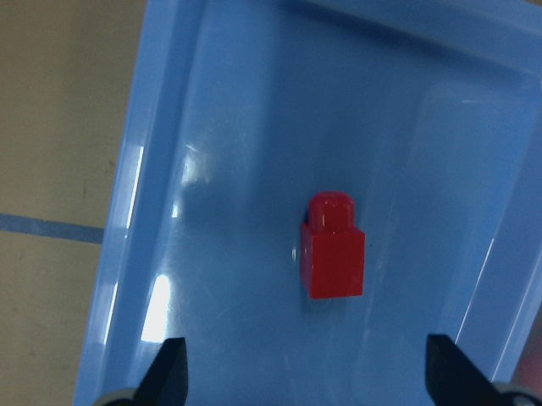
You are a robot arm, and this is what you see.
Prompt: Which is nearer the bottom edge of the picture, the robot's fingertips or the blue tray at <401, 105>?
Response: The robot's fingertips are nearer the bottom of the picture than the blue tray at <401, 105>.

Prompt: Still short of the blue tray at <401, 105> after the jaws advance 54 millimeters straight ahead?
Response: Yes

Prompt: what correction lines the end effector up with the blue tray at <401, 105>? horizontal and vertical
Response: 59 millimeters to the right and 106 millimeters up should do it.

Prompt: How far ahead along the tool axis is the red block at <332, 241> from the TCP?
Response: Close to 49 millimeters.

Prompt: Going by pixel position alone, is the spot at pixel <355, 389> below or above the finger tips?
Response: The spot at pixel <355, 389> appears below the finger tips in the photo.

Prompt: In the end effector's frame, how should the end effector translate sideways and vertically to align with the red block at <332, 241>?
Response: In gripper coordinates, pointing the fingers straight at the red block at <332, 241> calls for a shift of 18 millimeters to the right and 33 millimeters up.

